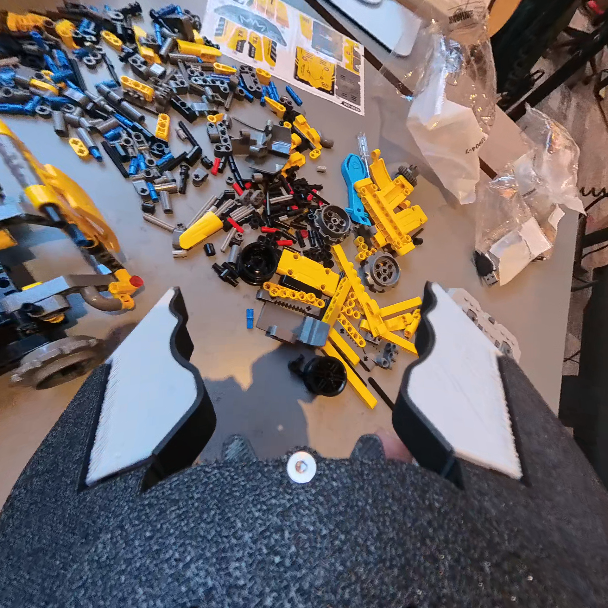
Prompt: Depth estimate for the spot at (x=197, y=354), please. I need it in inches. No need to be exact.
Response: Looking through the camera, the spot at (x=197, y=354) is about 7 in away.

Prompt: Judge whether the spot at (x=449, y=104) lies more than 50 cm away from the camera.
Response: No.

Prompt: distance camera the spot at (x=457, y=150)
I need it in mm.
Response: In this image, the depth of the spot at (x=457, y=150) is roughly 281 mm.

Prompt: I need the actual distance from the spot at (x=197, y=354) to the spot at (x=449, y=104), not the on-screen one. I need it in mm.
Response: The 3D distance between the spot at (x=197, y=354) and the spot at (x=449, y=104) comes to 318 mm.

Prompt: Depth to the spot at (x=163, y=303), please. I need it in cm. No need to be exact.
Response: The spot at (x=163, y=303) is at a depth of 11 cm.

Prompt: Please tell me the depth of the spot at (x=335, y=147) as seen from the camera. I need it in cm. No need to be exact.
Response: The depth of the spot at (x=335, y=147) is 28 cm.

